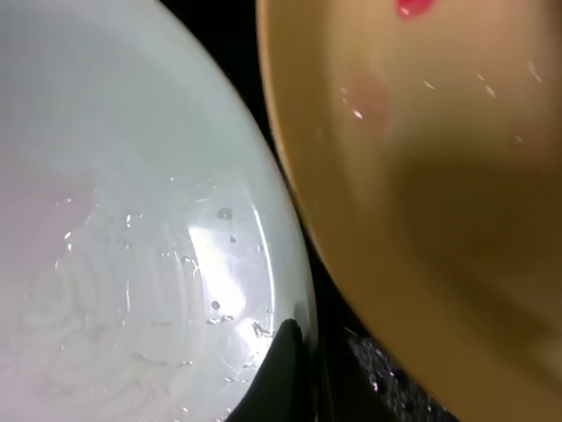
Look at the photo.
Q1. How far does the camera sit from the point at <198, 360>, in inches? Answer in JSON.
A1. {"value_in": 4.3}

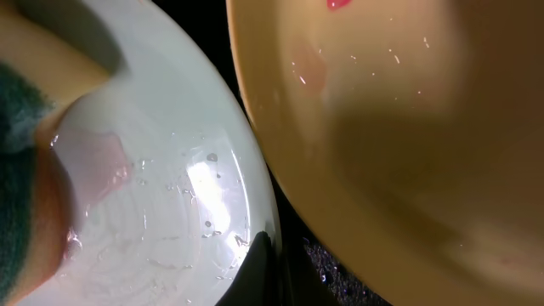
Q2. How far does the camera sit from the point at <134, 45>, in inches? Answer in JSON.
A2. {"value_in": 3.7}

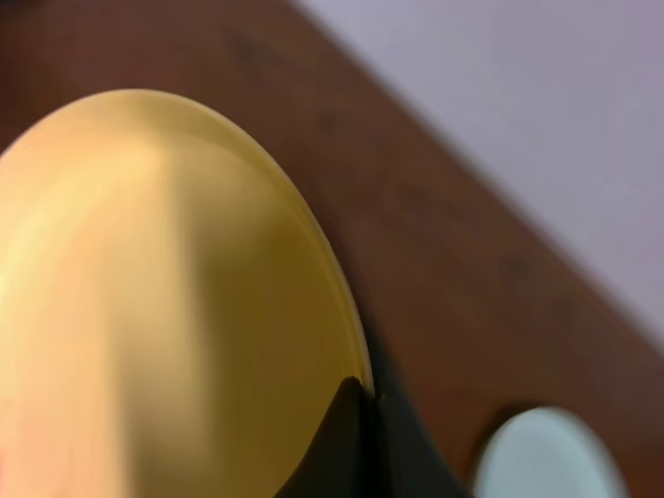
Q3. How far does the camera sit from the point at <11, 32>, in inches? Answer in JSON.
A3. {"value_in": 11.1}

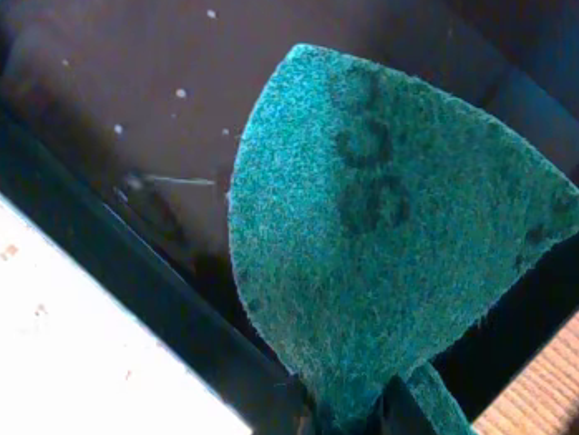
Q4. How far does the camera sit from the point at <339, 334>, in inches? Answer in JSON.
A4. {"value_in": 3.2}

